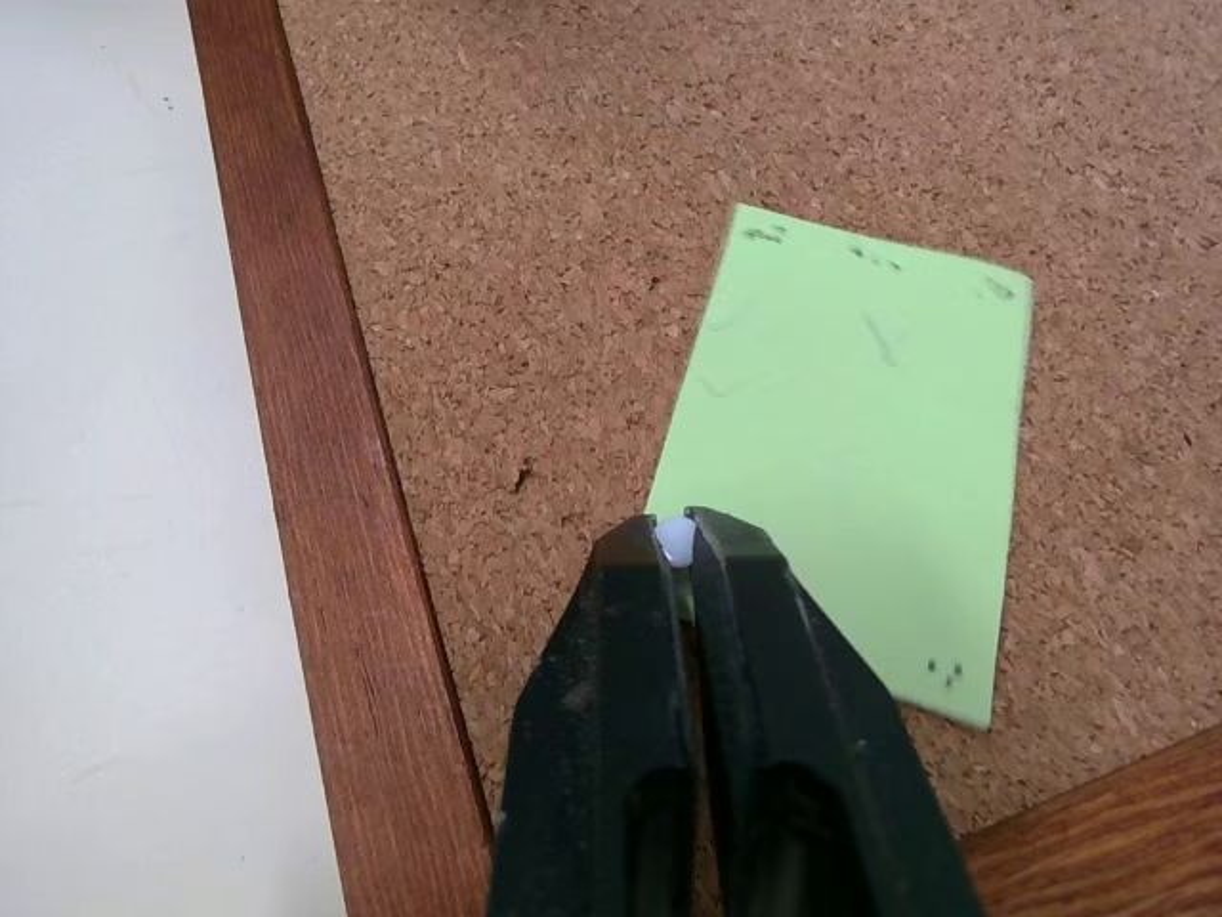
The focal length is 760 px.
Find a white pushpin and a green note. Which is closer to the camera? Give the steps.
White pushpin: at (676, 533), depth ~ 9.7 cm
Green note: at (846, 419), depth ~ 11.7 cm
Comparison: 9.7 < 11.7
Closer to the camera: white pushpin
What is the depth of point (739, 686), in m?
0.069
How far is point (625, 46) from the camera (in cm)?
15.4
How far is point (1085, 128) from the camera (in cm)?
14.5
